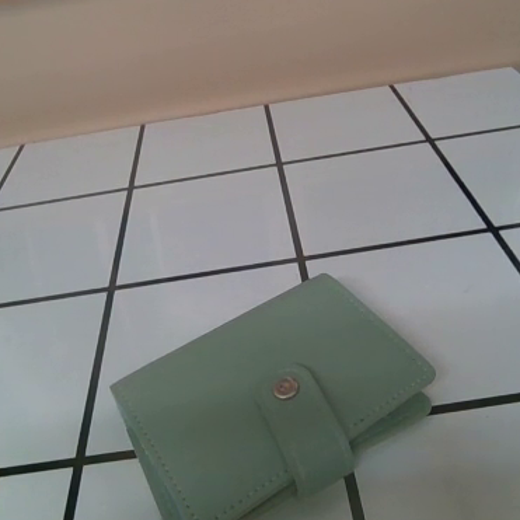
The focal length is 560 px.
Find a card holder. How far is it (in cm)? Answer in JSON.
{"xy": [224, 446], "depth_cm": 19.8}
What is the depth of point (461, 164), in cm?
33.7
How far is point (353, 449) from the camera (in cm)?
19.8
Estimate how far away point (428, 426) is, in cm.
20.3
